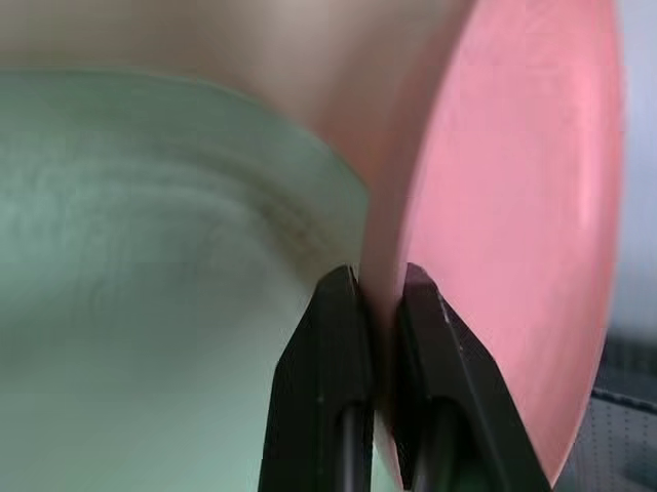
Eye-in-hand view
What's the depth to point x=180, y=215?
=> ~12.6 cm
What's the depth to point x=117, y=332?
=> ~11.5 cm
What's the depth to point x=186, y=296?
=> ~12.9 cm
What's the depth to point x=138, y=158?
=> ~11.6 cm
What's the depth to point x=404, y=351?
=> ~6.7 cm
